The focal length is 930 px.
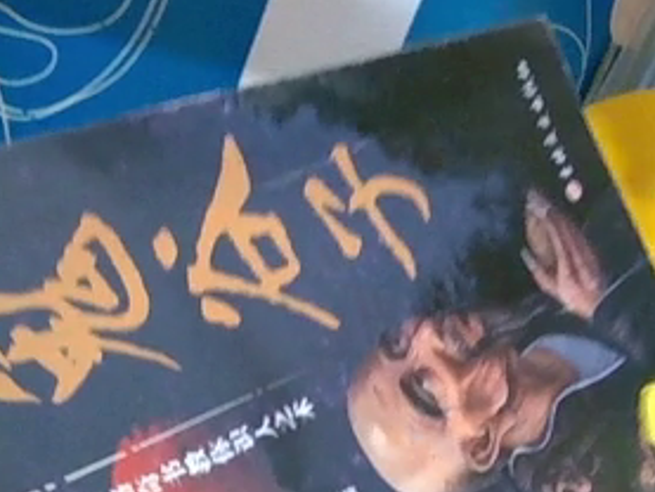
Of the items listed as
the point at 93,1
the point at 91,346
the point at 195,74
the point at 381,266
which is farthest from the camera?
the point at 195,74

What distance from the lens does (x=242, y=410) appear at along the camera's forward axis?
190mm

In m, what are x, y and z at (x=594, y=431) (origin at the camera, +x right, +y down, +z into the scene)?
(0.070, 0.049, 0.241)

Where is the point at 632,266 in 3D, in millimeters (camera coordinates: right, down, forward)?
(88, 6, 267)

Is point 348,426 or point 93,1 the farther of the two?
point 93,1

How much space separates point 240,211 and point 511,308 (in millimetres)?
78

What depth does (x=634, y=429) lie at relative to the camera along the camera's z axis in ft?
0.822

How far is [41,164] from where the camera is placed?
0.186 meters

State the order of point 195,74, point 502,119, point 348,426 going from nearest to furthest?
point 348,426, point 502,119, point 195,74

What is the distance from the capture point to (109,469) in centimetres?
17.0

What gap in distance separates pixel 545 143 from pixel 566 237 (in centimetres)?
2.8

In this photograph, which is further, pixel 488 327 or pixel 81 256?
pixel 488 327

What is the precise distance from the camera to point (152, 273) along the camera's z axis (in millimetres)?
190

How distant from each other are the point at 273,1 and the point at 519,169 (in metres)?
0.369

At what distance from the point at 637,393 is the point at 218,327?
12.6cm

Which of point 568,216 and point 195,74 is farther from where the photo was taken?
point 195,74

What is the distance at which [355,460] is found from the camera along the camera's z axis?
200mm

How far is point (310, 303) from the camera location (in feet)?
0.685

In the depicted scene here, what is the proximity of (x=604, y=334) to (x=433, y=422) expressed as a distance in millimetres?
66

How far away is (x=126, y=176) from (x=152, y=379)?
0.044 metres

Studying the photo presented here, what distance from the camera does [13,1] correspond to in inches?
19.51

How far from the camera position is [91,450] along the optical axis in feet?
0.557

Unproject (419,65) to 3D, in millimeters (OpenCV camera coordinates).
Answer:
(24, -48, 249)
